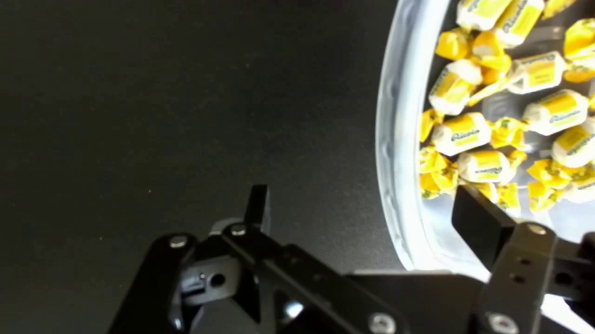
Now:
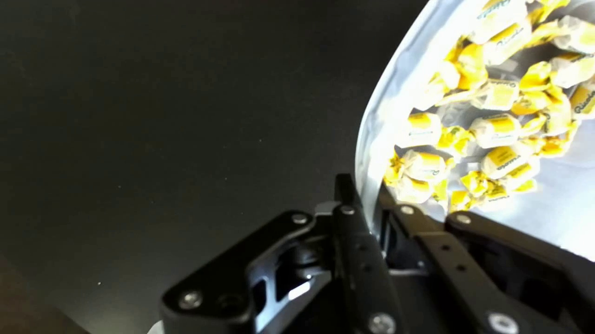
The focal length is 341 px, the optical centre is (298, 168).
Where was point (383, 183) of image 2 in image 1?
moved
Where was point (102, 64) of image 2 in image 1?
out of view
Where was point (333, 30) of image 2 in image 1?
[248, 67]
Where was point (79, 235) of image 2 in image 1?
out of view
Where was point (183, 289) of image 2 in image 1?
on the gripper
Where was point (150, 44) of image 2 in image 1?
[17, 56]
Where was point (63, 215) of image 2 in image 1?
out of view
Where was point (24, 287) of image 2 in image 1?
out of view
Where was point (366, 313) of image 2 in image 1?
on the gripper
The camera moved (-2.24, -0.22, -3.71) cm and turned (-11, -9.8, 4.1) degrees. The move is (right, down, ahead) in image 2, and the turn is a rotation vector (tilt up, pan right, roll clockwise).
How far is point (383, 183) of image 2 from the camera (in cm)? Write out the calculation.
In image 1: it moved, so can't triangulate
Depth ≈ 15.2 cm
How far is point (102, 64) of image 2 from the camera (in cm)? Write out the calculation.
In image 1: out of view, so can't triangulate
Depth ≈ 23.6 cm
